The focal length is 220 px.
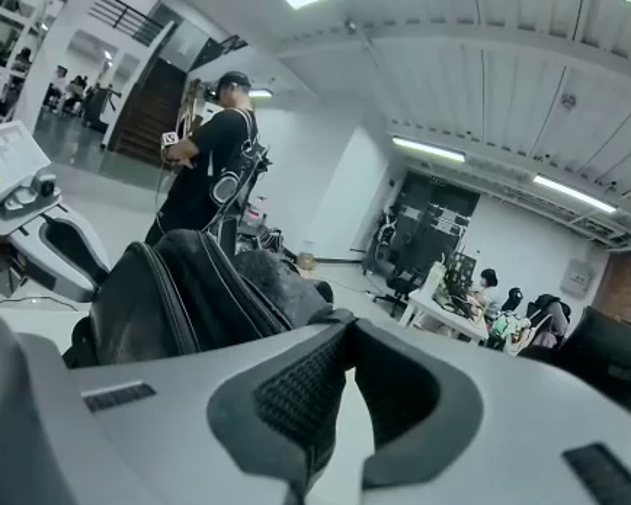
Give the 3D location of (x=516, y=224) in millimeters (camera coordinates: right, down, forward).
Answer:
(3612, -370, 2969)

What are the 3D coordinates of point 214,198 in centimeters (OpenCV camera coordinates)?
(-55.9, -27.8, 115.5)

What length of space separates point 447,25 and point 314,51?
1553 mm

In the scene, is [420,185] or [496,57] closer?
[496,57]

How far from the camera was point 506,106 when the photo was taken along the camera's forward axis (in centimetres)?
146.8

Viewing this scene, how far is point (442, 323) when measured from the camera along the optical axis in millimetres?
2268

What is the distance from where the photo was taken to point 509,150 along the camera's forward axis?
2.15 meters

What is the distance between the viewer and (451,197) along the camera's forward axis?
374.5cm

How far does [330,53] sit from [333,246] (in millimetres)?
3094

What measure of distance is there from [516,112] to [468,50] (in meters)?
0.95

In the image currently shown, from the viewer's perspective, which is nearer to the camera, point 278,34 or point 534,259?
point 278,34

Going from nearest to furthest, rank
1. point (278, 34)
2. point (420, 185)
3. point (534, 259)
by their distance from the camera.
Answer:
point (278, 34) → point (534, 259) → point (420, 185)

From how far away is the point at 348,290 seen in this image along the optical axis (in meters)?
3.35

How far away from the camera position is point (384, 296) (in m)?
3.39

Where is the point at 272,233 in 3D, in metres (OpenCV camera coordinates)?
(-0.645, -0.273, 3.313)

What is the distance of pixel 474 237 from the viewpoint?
346.4 centimetres

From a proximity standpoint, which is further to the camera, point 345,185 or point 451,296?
point 345,185

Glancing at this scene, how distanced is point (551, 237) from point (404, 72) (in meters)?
3.79

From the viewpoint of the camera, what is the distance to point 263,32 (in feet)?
6.84

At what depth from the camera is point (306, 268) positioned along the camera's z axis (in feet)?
11.41

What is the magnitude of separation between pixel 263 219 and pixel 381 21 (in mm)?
3248

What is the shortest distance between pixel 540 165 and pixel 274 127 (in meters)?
4.58

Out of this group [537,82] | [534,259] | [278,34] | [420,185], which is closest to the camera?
[537,82]
